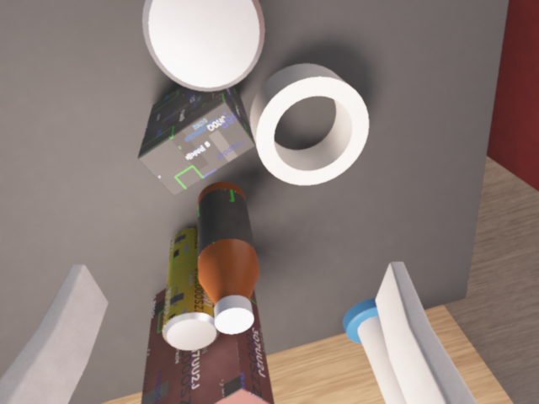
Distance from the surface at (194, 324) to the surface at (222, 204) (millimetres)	117
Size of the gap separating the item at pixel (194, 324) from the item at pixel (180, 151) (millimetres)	113
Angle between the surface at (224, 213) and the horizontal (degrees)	90
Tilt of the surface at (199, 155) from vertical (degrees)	90
